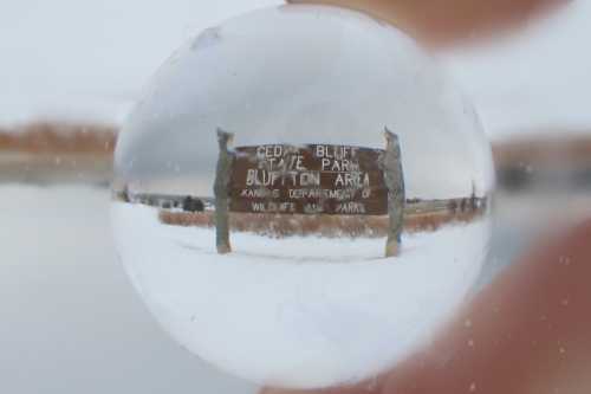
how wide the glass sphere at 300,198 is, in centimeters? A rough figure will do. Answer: My estimate is 6 cm.
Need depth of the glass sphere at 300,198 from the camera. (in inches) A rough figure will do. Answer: Close to 6 in.
